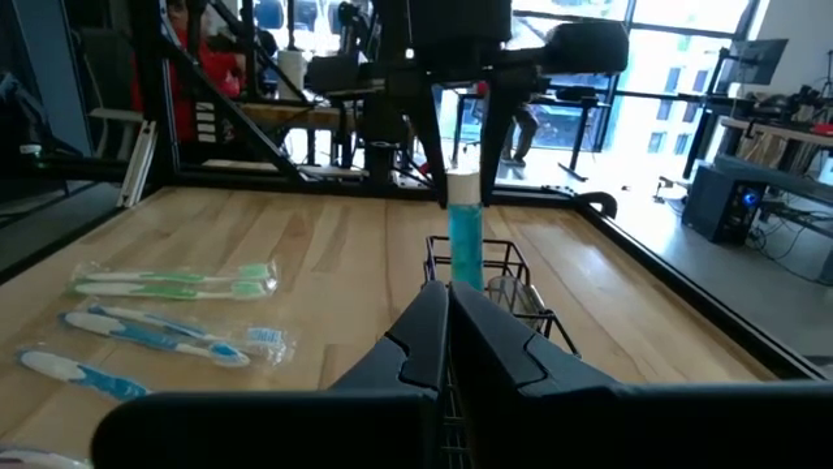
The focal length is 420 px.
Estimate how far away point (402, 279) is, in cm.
48.4
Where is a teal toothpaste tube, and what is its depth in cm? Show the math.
Position in the image: (465, 241)
Edges: (448, 229), (482, 229)
Size in the image = 482 − 448 = 34 px
Actual size ≈ 2.1 cm
Depth = focal length × actual size ÷ size in the image = 420 × 2.1 ÷ 34 = 25.9 cm
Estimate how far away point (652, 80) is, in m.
4.325
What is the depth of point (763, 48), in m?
3.366
